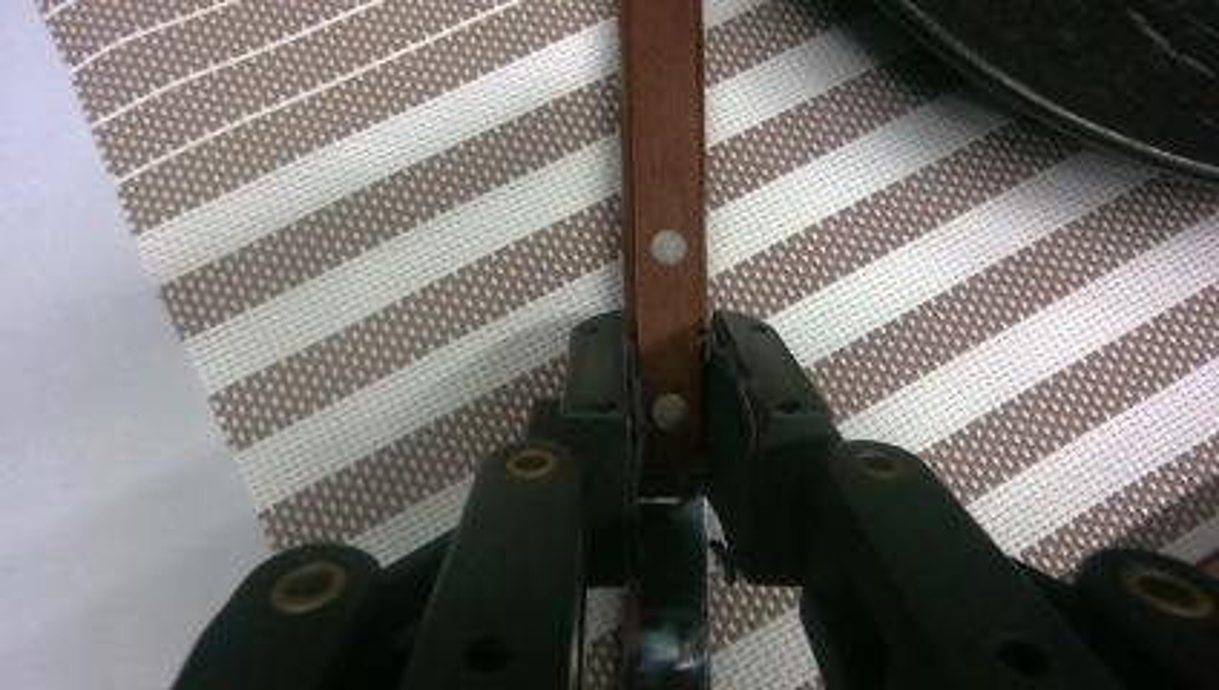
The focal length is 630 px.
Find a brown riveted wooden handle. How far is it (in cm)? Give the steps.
Pixel: (656, 214)
Edges: (624, 247), (702, 245)
Span in pixels = √((702 − 624)² + (247 − 245)²) = 78 px
True span ≈ 1.2 cm
Distance from the camera = focal length × true span ÷ span in pixels = 630 × 1.2 ÷ 78 = 9.7 cm
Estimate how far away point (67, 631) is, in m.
0.103
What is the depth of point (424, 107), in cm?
12.1
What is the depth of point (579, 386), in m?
0.080
